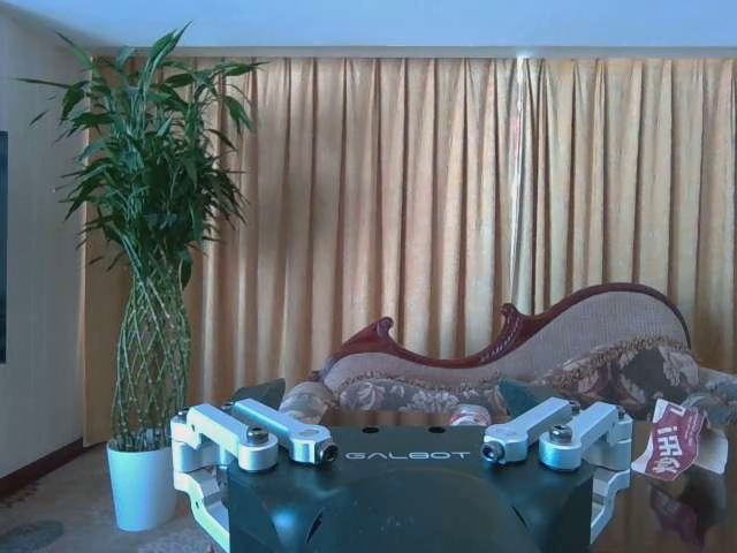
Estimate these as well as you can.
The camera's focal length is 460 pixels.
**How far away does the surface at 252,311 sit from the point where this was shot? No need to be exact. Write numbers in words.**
Two hundred sixty-four centimetres

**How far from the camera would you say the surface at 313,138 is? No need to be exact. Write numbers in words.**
Two hundred sixty-two centimetres

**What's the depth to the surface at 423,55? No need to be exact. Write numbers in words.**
Two hundred fifty-five centimetres

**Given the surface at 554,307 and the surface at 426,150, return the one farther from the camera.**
The surface at 426,150

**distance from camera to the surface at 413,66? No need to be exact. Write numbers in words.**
Two hundred sixty centimetres

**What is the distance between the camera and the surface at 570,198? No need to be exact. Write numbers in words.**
Two hundred fifty-nine centimetres

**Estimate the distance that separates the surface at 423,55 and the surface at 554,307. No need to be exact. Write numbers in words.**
One hundred fifty-seven centimetres

